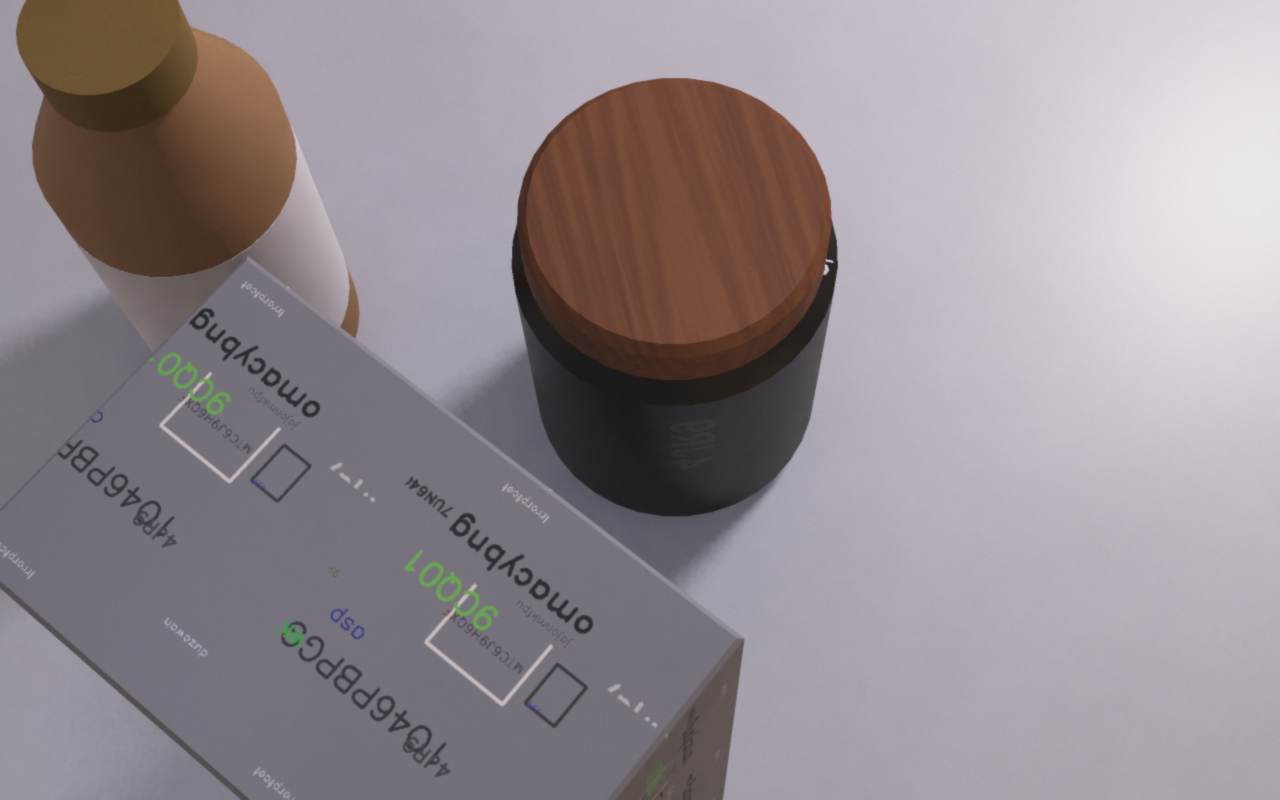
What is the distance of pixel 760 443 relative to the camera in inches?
15.24

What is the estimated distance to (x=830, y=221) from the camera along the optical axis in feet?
1.13

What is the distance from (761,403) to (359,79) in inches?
6.67

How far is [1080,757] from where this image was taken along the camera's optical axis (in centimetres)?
40.0

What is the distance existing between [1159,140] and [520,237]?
0.648ft

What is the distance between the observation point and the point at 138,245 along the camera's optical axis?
0.35 m

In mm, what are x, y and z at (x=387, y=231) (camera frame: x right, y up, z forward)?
(-65, 43, 454)

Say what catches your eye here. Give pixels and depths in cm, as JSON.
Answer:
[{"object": "jar", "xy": [674, 292], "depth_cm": 33.8}]

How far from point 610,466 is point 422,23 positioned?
0.15 metres

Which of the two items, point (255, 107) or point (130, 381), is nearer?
point (130, 381)

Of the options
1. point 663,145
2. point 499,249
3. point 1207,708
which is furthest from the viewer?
point 499,249

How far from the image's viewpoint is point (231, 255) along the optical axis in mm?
363

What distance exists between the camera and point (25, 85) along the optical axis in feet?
1.55

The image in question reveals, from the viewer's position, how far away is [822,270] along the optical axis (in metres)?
0.35

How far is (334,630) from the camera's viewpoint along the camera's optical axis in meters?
0.25

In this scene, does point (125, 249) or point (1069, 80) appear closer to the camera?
point (125, 249)

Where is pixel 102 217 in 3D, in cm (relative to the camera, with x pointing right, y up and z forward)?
(-10.6, 3.6, 34.7)

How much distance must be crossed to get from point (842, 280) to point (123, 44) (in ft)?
0.64
